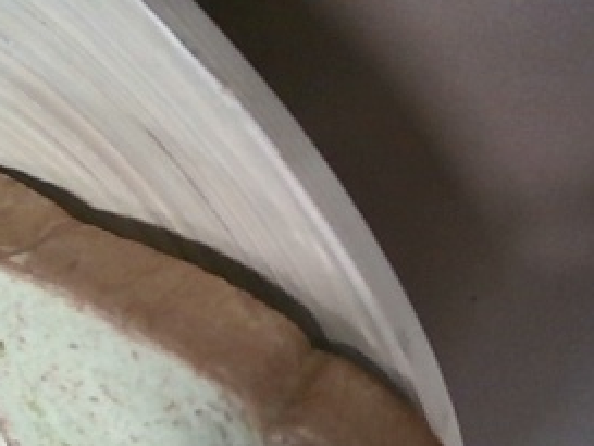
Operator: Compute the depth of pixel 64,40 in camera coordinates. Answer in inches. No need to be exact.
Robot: approximately 6in
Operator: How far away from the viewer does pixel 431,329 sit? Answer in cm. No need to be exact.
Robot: approximately 18cm
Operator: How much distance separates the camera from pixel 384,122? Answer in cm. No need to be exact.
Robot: approximately 16cm
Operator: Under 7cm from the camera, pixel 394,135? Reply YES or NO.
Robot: NO
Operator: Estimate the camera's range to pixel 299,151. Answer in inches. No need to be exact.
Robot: approximately 5in
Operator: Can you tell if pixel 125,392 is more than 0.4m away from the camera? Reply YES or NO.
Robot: NO
